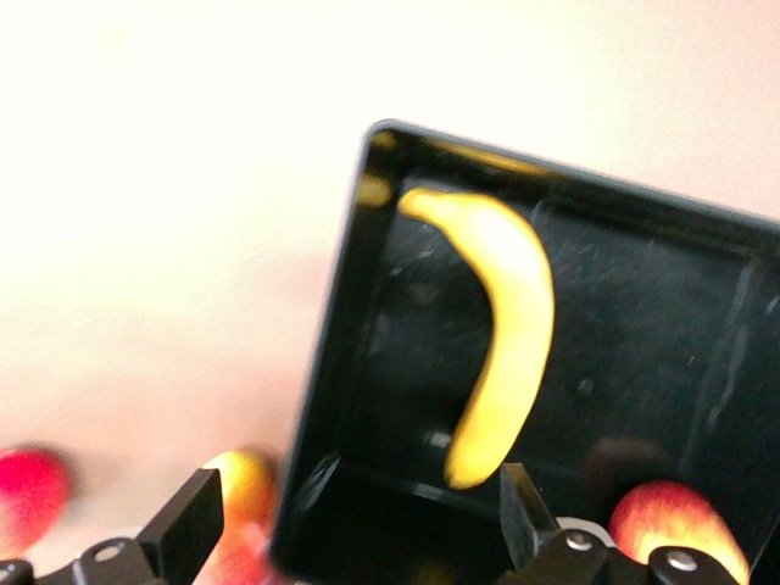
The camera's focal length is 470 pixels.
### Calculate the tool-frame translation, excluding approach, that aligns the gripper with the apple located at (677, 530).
17.3 centimeters to the right and 8.1 centimeters down

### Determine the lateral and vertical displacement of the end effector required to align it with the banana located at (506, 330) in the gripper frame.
7.6 centimeters to the right and 3.3 centimeters up

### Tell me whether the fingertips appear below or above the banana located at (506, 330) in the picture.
Below

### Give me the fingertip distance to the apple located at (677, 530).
Roughly 21.5 centimeters

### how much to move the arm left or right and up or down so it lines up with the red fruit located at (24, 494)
25.4 centimeters to the left and 9.3 centimeters down

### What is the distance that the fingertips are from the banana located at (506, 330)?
Roughly 14.1 centimeters

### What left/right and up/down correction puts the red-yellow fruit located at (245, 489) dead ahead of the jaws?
9.0 centimeters to the left and 8.0 centimeters down

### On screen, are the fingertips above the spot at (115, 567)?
Yes

